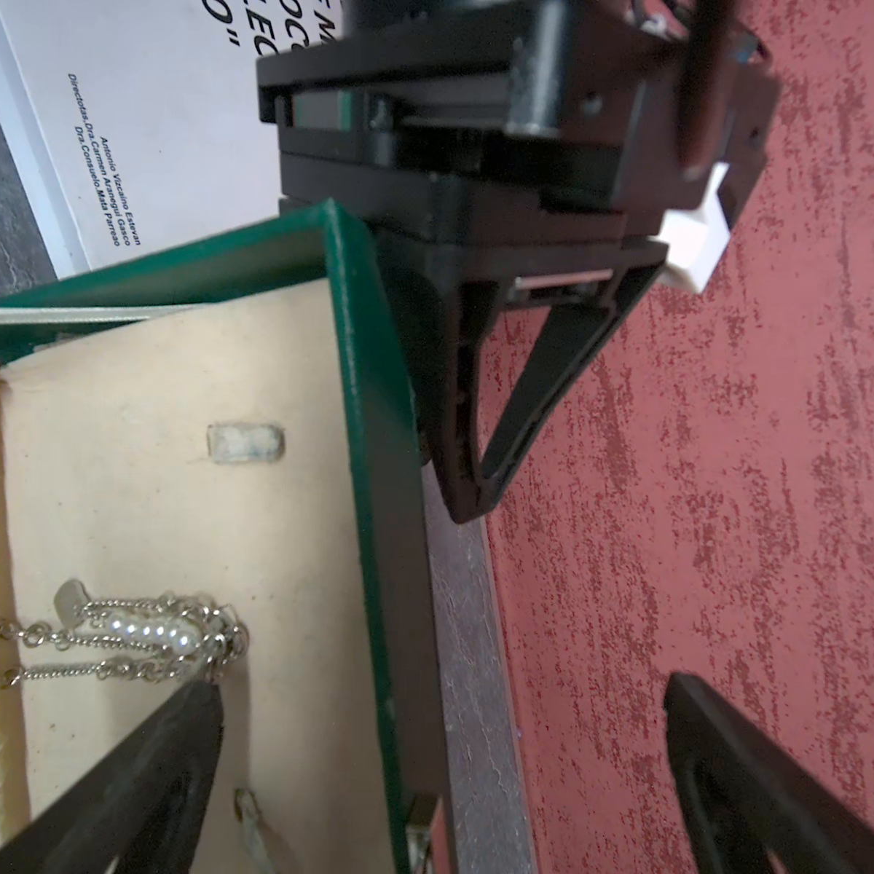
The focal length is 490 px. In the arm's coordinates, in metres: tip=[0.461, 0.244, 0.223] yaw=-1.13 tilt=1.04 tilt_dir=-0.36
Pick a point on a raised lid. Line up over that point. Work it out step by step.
Raised lid: pixel (352, 340)
Spot straight below the gripper: (422, 701)
Gap right in the image ≈ -0.028 m
Gap up in the image ≈ 0.061 m
Image right, in the arm's axes = (cos(yaw), sin(yaw)) = (cos(-1.13), sin(-1.13)) = (0.427, -0.904)
Image up, in the arm's axes = (-sin(yaw), cos(yaw)) = (0.904, 0.427)
Move = gap right · image right + gap up · image up = -0.028 · (0.427, -0.904) + 0.061 · (0.904, 0.427) = (0.043, 0.051) m
New position = tip + move = (0.461, 0.244) + (0.043, 0.051) = (0.504, 0.295) m
Length of the move = √(0.043² + 0.051²) = 0.067 m
Lined up before the move (within 0.02 m)? 0.067 ≥ 0.02, so no
